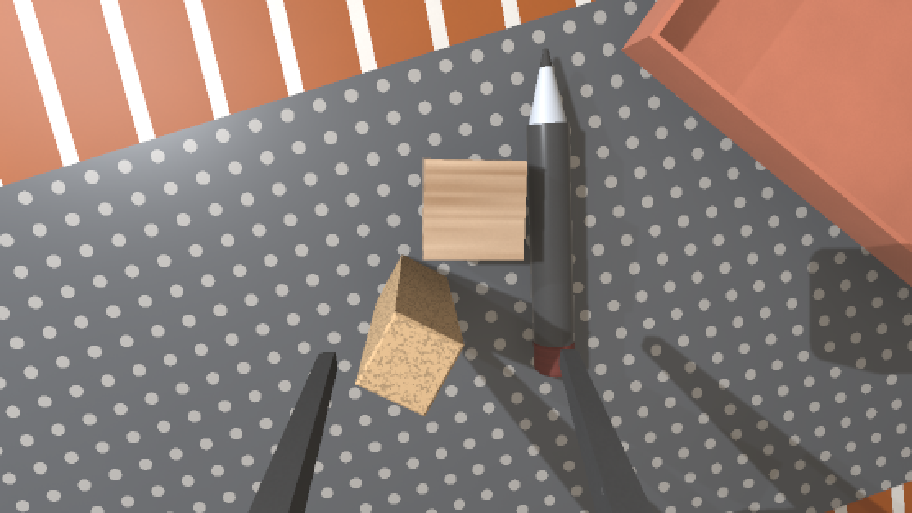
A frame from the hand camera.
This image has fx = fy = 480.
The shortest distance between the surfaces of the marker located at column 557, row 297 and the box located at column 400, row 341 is 1.4in.
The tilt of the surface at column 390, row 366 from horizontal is 0 deg.
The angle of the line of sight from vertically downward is 13 deg.
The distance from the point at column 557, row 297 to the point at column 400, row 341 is 3.3in.
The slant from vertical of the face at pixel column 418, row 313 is 1 deg.
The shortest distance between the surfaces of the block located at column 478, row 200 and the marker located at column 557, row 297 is 0.2in.
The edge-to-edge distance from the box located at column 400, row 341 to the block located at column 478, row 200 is 0.3in.
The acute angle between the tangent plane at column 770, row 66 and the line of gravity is 90 deg.
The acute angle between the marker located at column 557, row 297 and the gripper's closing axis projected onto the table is 87 deg.
